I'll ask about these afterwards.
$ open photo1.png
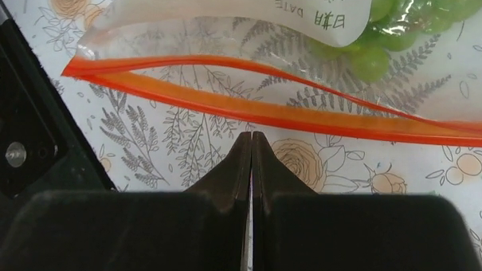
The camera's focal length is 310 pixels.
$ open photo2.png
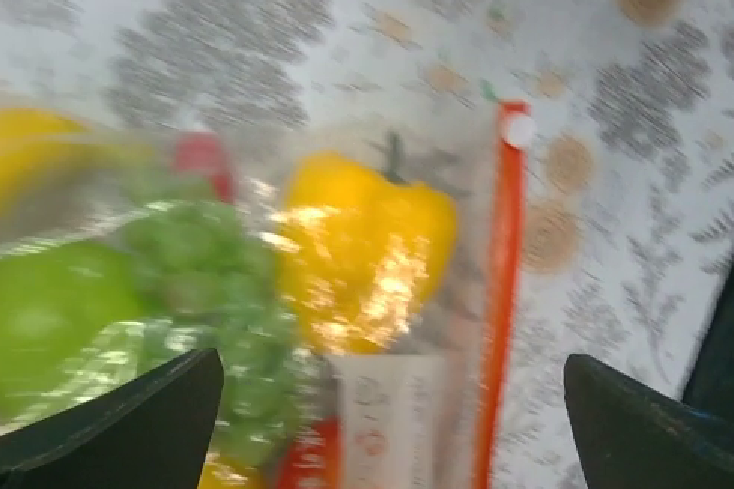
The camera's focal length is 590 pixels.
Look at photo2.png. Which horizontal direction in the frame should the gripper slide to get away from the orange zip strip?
left

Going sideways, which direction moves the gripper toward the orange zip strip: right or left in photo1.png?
left

